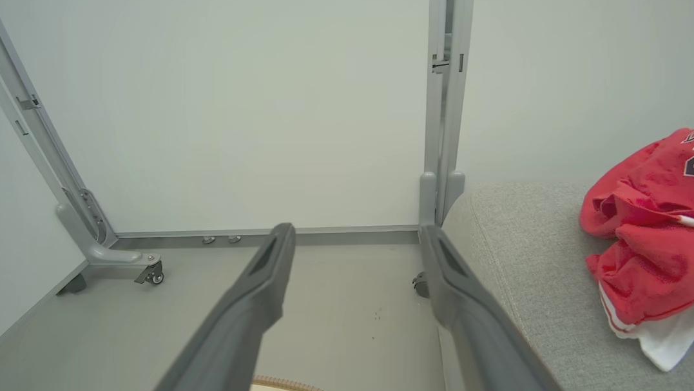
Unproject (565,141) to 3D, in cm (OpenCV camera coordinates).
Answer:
(49.5, -12.2, 71.4)

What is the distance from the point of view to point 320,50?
673 millimetres

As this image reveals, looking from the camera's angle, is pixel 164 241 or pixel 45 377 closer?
pixel 45 377

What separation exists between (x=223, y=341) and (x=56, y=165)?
105.6cm

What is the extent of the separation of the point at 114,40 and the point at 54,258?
0.550 m

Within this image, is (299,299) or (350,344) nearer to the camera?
(350,344)

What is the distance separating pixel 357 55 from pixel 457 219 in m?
0.407

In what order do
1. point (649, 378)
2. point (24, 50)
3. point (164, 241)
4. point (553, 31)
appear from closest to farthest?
point (649, 378), point (553, 31), point (24, 50), point (164, 241)

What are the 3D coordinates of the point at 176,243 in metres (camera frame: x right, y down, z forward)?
(-0.550, 0.156, 1.006)

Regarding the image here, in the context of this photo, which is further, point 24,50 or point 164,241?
point 164,241

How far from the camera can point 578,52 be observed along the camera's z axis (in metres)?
0.628

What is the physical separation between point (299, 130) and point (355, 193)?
8.36 inches

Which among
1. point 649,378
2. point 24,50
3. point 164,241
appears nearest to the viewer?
point 649,378

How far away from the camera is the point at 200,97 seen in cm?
74.0

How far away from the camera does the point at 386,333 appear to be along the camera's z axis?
2.159 feet

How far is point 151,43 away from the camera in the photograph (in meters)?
0.689

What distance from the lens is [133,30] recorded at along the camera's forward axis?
678mm

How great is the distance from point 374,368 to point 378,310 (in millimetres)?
138

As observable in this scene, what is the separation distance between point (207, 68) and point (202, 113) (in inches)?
4.20

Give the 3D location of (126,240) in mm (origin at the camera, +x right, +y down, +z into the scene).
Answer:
(-705, 146, 990)

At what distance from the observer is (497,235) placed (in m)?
0.393

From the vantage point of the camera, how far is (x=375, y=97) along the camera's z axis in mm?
709

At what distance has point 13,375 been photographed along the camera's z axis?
642 millimetres
